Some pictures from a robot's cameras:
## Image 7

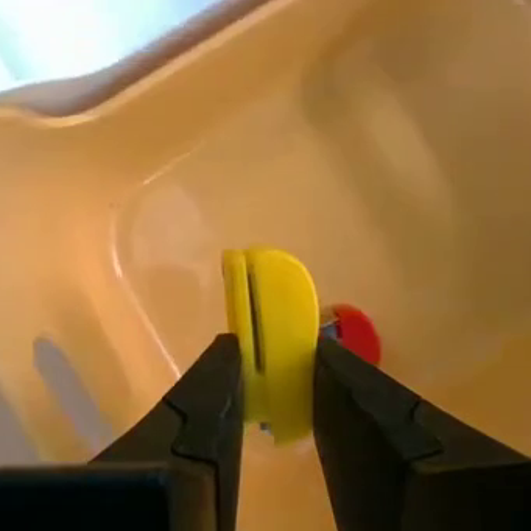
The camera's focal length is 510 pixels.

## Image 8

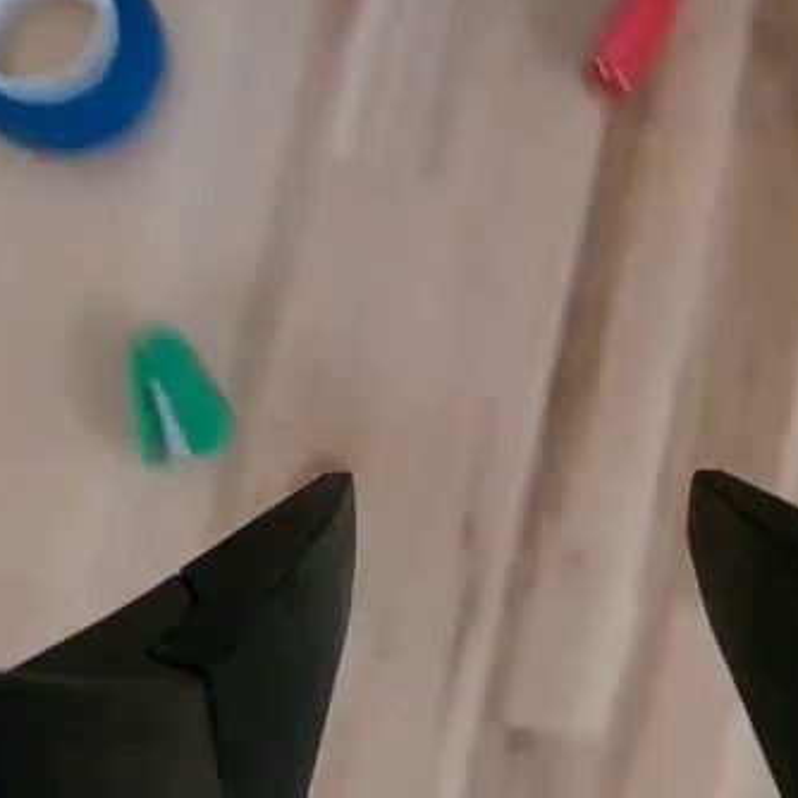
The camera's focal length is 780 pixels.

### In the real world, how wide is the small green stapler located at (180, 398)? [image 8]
That'd be about 25 millimeters.

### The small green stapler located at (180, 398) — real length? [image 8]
It measures roughly 38 millimeters.

